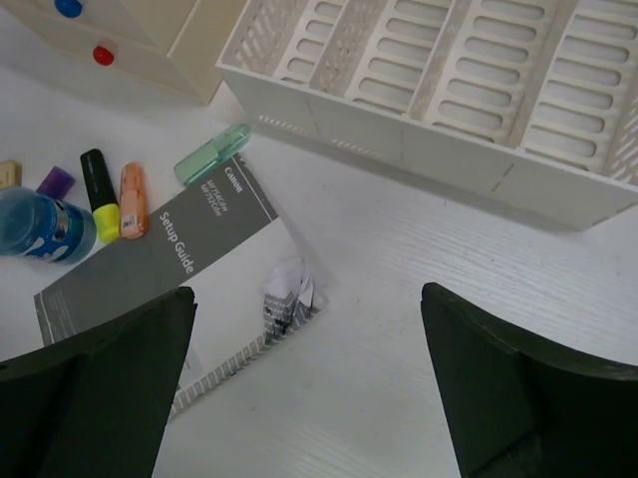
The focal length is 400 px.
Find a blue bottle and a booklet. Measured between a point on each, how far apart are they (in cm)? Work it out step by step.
Blue bottle: pixel (45, 227), depth ≈ 35.4 cm
Booklet: pixel (234, 309), depth ≈ 36.4 cm
Difference across the image ≈ 18.6 cm
Depth difference = 36.4 − 35.4 = 1.0 cm
Straight-line distance = √(difference across the image² + depth difference²) = √(18.6² + 1.0²) = 18.6 cm
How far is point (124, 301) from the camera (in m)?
0.381
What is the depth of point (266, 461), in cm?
33.3
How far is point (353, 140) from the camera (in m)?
0.346
